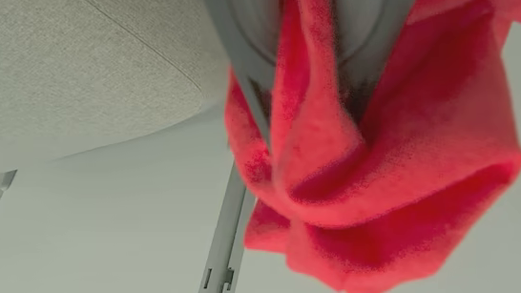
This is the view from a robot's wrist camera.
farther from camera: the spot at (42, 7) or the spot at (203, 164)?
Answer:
It would be the spot at (203, 164).
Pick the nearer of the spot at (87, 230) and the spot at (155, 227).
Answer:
The spot at (155, 227) is the nearer one.
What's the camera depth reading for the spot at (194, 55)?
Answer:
It's about 0.54m away.
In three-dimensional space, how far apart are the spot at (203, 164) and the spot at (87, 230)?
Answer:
Around 0.34m.
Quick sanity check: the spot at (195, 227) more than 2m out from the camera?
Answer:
no
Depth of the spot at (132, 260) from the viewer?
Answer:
Approximately 0.93m.
